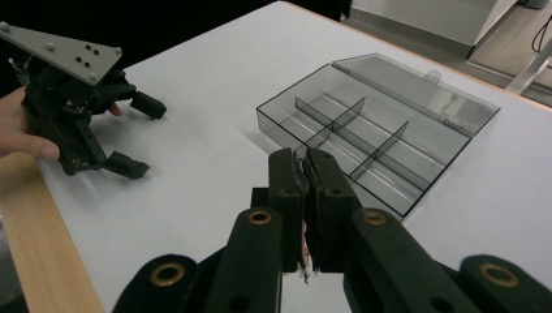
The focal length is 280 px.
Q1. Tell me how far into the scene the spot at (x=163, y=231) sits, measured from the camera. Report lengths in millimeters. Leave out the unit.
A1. 273

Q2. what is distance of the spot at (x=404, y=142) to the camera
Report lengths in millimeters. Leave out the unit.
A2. 324

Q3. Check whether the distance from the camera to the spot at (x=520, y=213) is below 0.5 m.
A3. Yes

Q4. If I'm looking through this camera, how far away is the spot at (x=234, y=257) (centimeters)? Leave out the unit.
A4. 5.7

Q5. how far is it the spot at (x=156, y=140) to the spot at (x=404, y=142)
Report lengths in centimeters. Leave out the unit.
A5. 29.6

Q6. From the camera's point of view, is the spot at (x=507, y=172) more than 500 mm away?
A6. No

